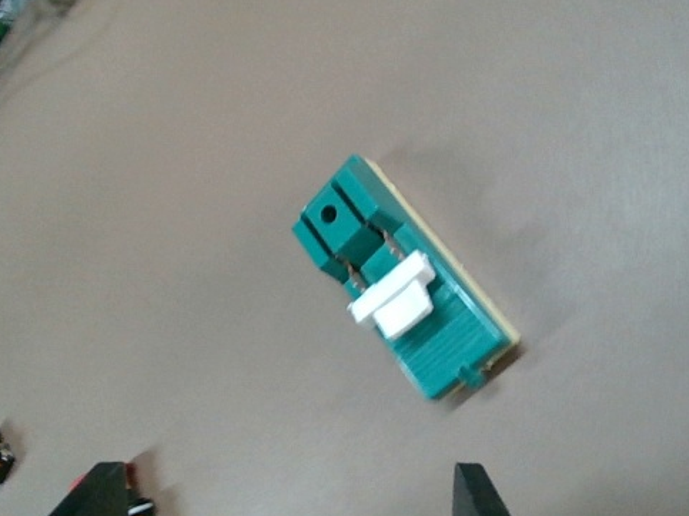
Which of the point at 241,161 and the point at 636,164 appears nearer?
the point at 636,164

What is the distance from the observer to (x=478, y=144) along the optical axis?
26.9 cm

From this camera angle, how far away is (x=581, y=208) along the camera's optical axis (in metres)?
0.240

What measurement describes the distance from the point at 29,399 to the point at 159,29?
1.043 ft

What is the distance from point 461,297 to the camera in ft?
0.755

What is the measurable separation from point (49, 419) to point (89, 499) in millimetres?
368

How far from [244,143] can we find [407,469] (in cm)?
21.8

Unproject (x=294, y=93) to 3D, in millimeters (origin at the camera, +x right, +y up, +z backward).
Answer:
(-30, 98, -336)

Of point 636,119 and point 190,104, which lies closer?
point 636,119

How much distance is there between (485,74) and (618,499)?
0.648ft

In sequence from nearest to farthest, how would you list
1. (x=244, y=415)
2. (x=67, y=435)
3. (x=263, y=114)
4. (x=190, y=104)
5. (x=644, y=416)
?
1. (x=644, y=416)
2. (x=244, y=415)
3. (x=263, y=114)
4. (x=190, y=104)
5. (x=67, y=435)

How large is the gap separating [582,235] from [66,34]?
46.2 cm

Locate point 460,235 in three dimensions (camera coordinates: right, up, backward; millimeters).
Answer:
(55, 10, -268)

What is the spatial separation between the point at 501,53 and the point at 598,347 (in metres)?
0.144

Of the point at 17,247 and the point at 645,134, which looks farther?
the point at 17,247

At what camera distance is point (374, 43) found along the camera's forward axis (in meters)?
0.310

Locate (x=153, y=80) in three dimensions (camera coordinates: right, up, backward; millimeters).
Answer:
(-141, 131, -412)

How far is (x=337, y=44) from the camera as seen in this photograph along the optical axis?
1.061 feet

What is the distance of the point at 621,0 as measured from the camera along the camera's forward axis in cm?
24.3

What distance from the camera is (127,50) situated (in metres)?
0.433

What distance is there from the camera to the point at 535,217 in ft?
0.819

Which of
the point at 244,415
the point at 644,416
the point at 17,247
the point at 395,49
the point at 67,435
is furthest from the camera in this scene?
the point at 17,247

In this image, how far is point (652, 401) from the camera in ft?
0.704
